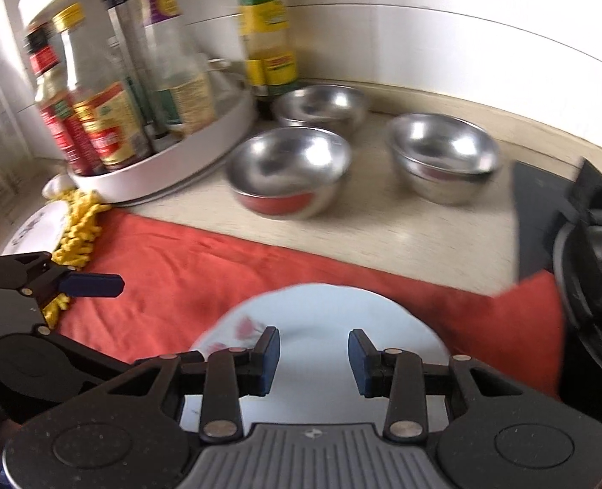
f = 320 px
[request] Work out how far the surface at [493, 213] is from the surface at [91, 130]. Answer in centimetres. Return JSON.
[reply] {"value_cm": 43.6}
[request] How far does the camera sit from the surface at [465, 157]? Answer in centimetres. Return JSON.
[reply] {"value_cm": 28.5}
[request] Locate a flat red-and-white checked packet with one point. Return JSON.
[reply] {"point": null}
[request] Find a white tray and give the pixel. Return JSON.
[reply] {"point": [208, 154]}
